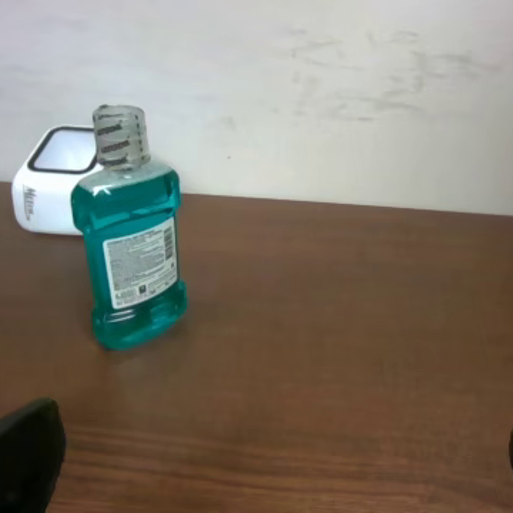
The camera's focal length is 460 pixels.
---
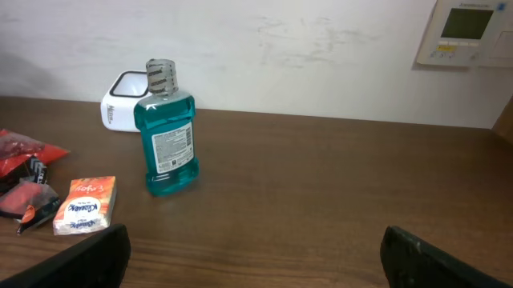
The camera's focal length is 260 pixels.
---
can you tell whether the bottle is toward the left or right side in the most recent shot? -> Left.
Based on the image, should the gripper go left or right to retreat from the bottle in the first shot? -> Right.
